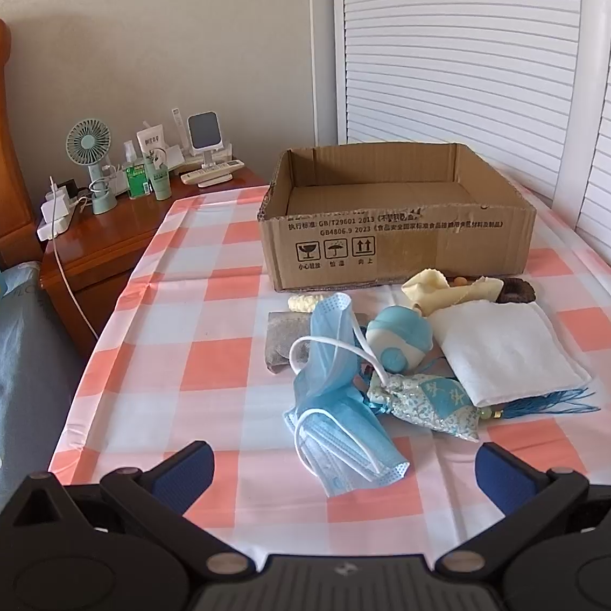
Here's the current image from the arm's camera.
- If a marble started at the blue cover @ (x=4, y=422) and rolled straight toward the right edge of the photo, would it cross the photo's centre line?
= yes
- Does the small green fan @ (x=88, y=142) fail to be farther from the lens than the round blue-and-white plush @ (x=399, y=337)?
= no
